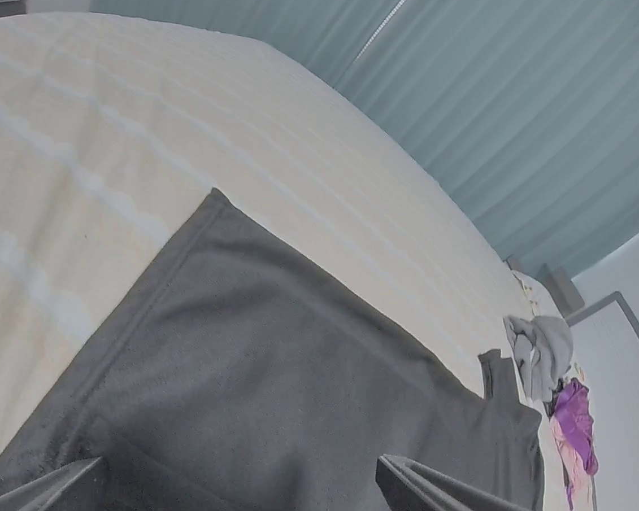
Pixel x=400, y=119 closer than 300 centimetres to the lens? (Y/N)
Y.
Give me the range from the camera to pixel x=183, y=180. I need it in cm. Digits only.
21.1
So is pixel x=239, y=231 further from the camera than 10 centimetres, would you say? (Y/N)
Y.
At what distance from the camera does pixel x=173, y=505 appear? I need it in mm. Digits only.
77
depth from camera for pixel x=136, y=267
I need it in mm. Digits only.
141
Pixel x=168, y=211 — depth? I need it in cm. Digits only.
18.1
